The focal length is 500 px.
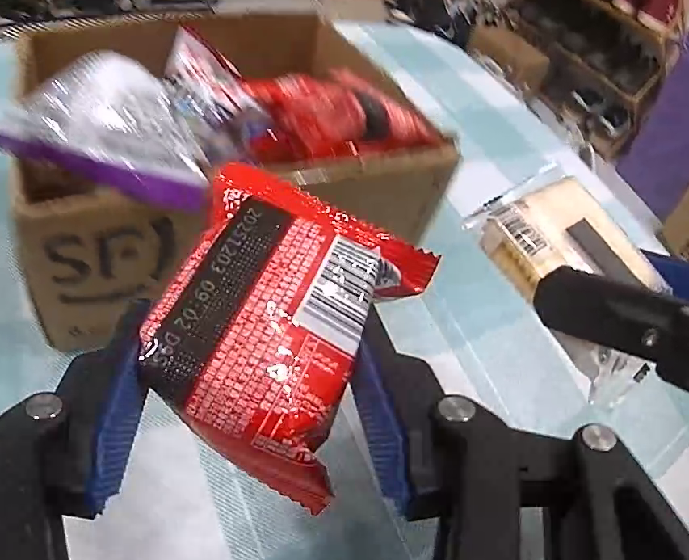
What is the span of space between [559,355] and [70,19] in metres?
2.011

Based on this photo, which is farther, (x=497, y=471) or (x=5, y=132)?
(x=5, y=132)

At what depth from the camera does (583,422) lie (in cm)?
30.2

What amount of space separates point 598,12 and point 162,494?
7.737 ft

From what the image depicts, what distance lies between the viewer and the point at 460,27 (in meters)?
2.011

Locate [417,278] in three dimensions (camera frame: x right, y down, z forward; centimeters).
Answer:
(2.1, 0.0, 14.1)

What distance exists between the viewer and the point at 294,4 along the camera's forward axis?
6.783ft

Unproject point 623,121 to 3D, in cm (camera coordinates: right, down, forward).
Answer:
(120.1, -58.2, 177.9)

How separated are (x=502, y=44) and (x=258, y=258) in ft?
6.526

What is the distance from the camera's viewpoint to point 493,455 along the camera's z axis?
0.076 metres

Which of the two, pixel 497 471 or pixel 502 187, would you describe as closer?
pixel 497 471

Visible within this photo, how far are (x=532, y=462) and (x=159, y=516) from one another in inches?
9.21

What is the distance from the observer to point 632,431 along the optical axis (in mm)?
310

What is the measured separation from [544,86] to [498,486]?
2356mm

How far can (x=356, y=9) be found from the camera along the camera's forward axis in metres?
2.211

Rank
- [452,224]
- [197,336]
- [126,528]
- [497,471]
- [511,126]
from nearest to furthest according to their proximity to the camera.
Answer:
1. [497,471]
2. [197,336]
3. [126,528]
4. [452,224]
5. [511,126]

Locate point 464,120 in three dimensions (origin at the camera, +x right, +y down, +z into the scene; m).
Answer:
(0.135, -0.167, 0.513)

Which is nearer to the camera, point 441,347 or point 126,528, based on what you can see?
point 126,528

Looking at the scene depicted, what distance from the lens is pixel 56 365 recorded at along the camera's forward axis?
27.7 cm

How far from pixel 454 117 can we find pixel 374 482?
396mm

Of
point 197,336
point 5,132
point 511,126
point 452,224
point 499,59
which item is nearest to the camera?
point 197,336

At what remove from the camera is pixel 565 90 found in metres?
1.971

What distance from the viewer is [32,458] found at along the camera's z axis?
0.209ft
